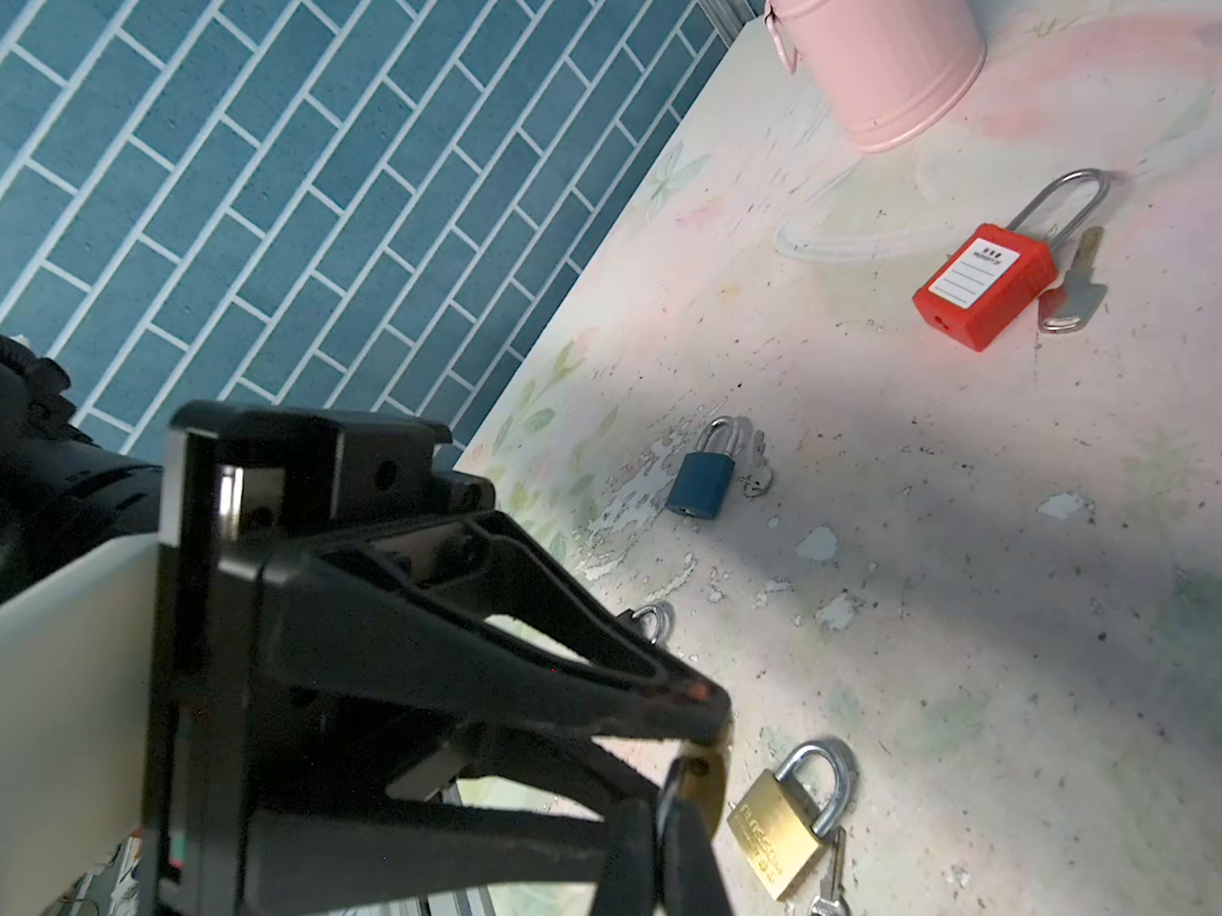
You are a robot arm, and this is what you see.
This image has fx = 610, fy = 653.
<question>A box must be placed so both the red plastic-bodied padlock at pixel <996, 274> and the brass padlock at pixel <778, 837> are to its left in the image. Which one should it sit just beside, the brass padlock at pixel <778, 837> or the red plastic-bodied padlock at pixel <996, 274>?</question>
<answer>The red plastic-bodied padlock.</answer>
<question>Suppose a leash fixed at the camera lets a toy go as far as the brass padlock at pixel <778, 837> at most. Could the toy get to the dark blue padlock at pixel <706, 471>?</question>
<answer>No.</answer>
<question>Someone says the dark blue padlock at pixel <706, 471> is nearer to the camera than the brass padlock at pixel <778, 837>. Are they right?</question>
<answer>No.</answer>
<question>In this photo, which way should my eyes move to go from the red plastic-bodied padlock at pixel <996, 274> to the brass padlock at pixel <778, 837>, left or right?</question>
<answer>Left.</answer>
